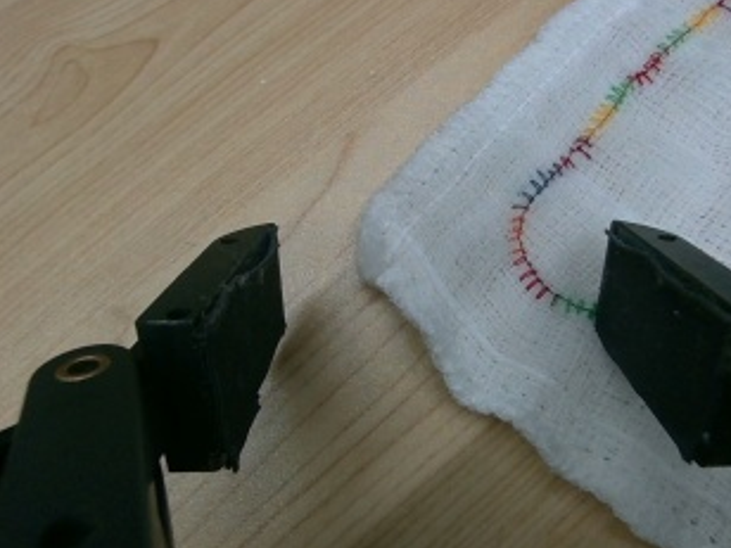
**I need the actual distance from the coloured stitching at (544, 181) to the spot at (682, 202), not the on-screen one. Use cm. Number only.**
2.8

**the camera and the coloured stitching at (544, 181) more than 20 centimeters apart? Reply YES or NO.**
NO

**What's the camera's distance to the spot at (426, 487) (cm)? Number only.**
9.6

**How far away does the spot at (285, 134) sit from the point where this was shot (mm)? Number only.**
130

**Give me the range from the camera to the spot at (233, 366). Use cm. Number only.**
7.5

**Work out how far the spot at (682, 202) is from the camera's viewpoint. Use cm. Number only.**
9.7

